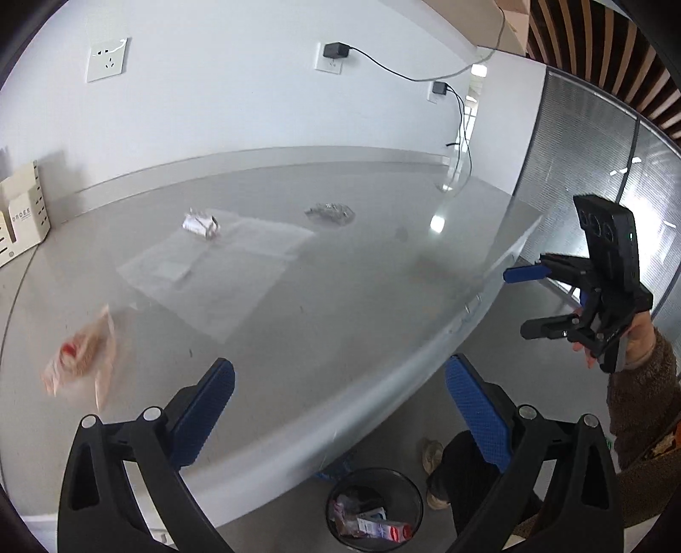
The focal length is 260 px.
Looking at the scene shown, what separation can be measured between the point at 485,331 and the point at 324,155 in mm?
1299

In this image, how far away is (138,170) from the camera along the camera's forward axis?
40.8cm

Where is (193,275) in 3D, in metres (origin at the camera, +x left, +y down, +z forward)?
(0.163, -0.010, 0.258)

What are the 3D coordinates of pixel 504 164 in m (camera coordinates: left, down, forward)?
(-1.634, -1.197, 2.049)

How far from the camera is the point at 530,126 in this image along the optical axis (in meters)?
1.682

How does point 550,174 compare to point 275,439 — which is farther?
point 550,174

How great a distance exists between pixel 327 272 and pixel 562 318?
0.829 ft

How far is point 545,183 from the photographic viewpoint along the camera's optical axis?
188.5 cm

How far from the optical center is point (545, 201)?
6.455ft

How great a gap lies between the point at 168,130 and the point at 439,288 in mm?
614

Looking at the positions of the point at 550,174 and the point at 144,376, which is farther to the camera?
the point at 550,174

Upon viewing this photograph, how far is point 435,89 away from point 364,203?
0.818 meters

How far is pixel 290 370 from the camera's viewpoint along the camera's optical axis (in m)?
0.193

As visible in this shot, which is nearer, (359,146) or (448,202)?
(448,202)

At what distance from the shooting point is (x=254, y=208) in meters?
0.408

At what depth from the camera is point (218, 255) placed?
294mm

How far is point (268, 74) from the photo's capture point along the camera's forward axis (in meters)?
0.470

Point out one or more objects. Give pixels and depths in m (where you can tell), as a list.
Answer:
- black mesh bin (375, 506)
- plugged charger (336, 51)
- clear plastic sheet (221, 272)
- orange-pink plastic wrapper (81, 351)
- crumpled clear blister pack (330, 212)
- crumpled white wrapper (200, 223): 0.318 m
